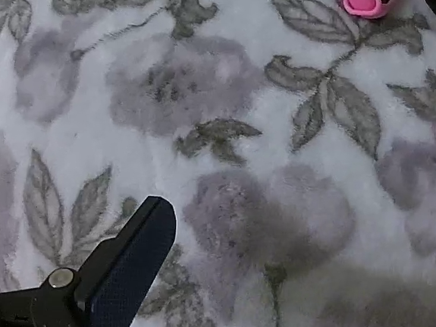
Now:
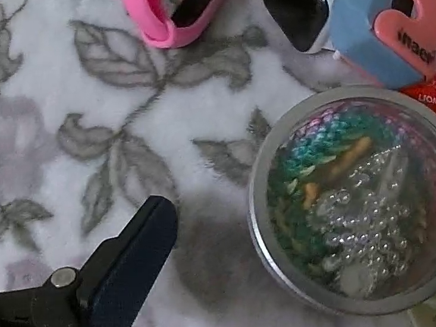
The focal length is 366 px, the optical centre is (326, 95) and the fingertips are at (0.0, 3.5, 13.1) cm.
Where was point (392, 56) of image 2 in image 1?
out of view
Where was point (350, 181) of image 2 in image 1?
out of view
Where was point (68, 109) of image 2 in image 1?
[273, 52]
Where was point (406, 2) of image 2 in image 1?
out of view
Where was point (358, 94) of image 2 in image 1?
out of view
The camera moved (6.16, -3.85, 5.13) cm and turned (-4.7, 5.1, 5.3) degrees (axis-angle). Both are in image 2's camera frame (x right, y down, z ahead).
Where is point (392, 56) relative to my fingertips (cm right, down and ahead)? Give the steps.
Match in image 1: out of view, so can't triangulate
Estimated depth ≈ 11.1 cm
Right of the camera = (x - centre x) × depth / focal length = (392 - 326) × 11.1 / 366 = 2.0 cm
Down from the camera = (y - centre y) × depth / focal length = (56 - 95) × 11.1 / 366 = -1.2 cm
From the fingertips = (right, down, depth) - fingertips = (2.0, -1.2, 11.1) - (0.0, 3.5, 13.1) = (2.0, -4.7, -2.0) cm
Between the fingers? no
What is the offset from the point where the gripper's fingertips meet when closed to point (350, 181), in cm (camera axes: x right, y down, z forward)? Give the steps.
Match in image 1: out of view, so can't triangulate
Estimated depth ≈ 10.3 cm
Right of the camera = (x - centre x) × depth / focal length = (350 - 326) × 10.3 / 366 = 0.7 cm
Down from the camera = (y - centre y) × depth / focal length = (181 - 95) × 10.3 / 366 = 2.4 cm
From the fingertips = (right, down, depth) - fingertips = (0.7, 2.4, 10.3) - (0.0, 3.5, 13.1) = (0.7, -1.1, -2.8) cm
Between the fingers? maybe
